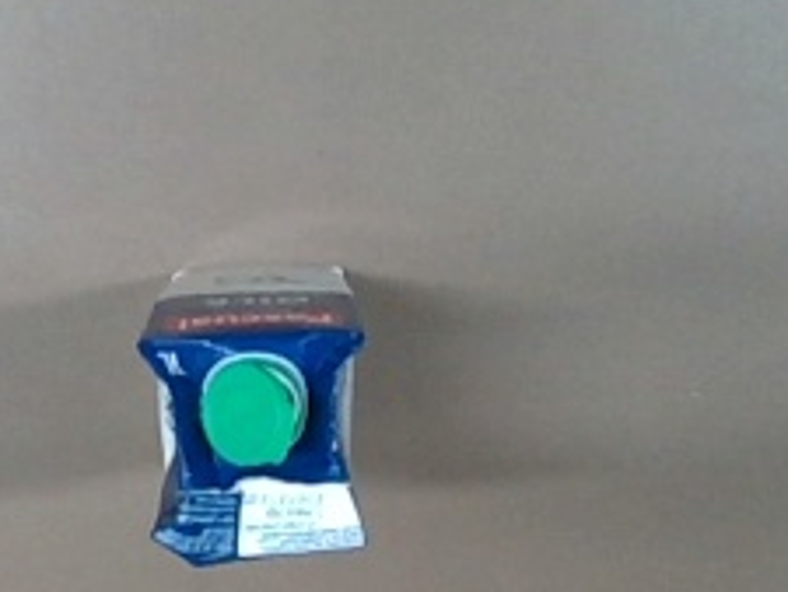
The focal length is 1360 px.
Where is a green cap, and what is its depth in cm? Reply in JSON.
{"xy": [257, 394], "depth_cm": 41.1}
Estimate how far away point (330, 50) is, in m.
0.582
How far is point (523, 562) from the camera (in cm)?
63.1
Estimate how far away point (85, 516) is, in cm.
63.3
